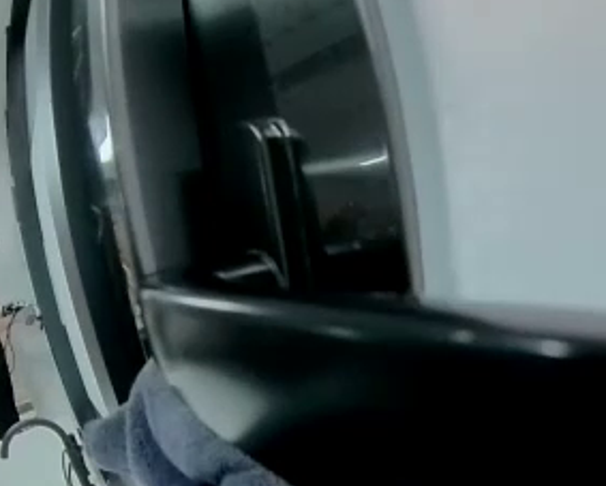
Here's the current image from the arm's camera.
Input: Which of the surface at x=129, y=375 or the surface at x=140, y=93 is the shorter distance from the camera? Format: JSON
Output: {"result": "surface at x=140, y=93"}
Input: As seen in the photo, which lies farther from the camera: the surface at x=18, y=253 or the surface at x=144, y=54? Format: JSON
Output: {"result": "surface at x=18, y=253"}
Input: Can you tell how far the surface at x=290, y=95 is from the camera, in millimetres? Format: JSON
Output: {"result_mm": 98}
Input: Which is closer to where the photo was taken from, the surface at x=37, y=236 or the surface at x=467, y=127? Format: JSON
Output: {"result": "surface at x=467, y=127"}
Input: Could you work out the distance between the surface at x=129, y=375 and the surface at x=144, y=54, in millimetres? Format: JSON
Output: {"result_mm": 139}
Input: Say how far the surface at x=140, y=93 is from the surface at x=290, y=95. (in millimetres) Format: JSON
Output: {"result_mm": 58}
